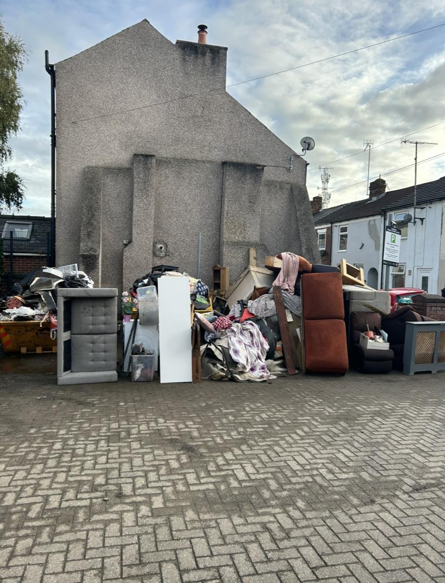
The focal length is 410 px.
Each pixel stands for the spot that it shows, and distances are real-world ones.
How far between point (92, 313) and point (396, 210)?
2181cm

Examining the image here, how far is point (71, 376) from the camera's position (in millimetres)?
6086

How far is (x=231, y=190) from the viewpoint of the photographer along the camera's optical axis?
461 inches

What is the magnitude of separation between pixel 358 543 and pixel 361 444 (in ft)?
5.38

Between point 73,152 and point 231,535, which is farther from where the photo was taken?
point 73,152

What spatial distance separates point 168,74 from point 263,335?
8430 mm

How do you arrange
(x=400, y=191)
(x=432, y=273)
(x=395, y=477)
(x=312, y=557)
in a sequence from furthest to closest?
(x=400, y=191)
(x=432, y=273)
(x=395, y=477)
(x=312, y=557)

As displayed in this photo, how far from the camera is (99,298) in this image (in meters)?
6.32

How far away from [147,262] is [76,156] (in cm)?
345

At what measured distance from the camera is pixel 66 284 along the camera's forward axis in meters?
8.01

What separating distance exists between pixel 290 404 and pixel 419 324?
11.1ft

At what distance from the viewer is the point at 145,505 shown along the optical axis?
297 cm

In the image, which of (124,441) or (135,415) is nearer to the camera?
(124,441)

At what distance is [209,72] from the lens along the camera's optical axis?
1191 centimetres

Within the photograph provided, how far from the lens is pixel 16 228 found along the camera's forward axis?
48.7 ft

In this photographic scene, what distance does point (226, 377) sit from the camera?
661 cm

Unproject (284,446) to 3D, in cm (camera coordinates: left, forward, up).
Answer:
(-61, 406, -154)

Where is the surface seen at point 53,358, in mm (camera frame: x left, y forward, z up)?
(3270, 7941, -1296)

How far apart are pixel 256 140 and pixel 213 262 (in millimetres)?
3895

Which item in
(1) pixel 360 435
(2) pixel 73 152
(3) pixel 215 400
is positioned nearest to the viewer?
(1) pixel 360 435

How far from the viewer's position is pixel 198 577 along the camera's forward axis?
2307mm

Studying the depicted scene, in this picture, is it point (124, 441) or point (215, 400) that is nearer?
point (124, 441)

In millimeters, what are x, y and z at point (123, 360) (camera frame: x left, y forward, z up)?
(1656, 6867, -1160)
